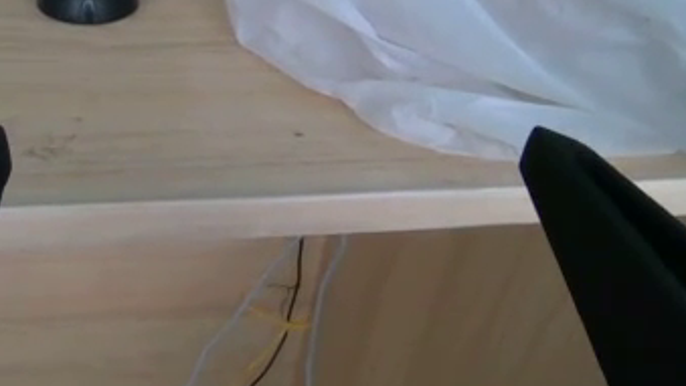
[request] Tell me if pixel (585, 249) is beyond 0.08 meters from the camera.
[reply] Yes
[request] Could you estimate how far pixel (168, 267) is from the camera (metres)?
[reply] 0.822 meters
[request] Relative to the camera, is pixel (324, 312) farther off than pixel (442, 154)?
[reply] Yes
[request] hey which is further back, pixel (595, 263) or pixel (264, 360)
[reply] Pixel (264, 360)
